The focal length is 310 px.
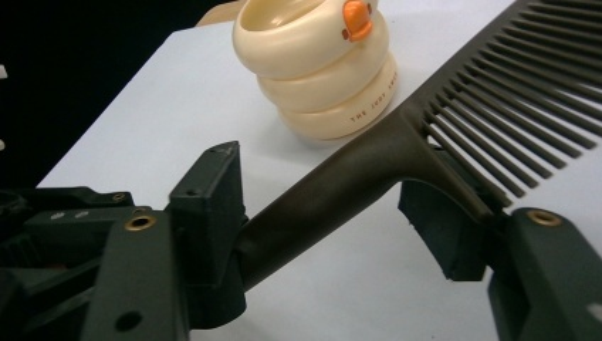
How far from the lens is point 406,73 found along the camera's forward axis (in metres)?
0.258

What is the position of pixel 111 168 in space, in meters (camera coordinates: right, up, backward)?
(-0.231, 0.002, -0.375)

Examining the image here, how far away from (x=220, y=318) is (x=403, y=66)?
9.75 inches

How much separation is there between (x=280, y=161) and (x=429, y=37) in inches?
6.69

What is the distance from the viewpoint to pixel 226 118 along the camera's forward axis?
0.332 m

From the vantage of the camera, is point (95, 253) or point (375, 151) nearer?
point (375, 151)

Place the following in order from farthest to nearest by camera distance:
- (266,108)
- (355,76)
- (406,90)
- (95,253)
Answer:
(266,108), (406,90), (355,76), (95,253)

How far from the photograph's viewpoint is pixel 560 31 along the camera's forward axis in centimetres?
6.9

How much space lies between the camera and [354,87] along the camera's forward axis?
0.205 metres

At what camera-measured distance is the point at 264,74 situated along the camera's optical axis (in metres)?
0.201

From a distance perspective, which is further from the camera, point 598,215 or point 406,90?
point 406,90

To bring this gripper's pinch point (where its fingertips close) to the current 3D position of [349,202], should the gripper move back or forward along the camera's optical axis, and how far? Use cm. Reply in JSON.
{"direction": "back", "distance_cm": 3.5}

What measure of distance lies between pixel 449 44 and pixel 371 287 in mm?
206

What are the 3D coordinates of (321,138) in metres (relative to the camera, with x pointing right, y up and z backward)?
(0.017, 0.025, -0.243)

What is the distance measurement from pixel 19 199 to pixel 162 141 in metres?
0.260

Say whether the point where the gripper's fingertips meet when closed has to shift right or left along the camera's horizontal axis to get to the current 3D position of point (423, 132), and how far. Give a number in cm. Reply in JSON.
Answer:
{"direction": "right", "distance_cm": 2.1}

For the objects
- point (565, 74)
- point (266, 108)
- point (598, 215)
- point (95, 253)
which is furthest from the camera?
point (266, 108)

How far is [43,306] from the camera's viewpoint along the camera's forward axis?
0.068 m

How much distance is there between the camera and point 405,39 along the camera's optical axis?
0.925 feet

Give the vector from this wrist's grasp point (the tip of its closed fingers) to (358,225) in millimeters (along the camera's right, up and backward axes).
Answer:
(29, -29, -88)

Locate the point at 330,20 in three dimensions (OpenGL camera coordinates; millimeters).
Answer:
(17, 84, -173)

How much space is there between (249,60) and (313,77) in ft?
0.138

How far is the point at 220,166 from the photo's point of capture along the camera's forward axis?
84 mm

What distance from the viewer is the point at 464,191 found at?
2.81 inches

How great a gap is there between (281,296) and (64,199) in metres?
0.129

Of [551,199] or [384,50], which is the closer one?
[551,199]

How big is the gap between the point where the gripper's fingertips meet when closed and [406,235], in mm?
94
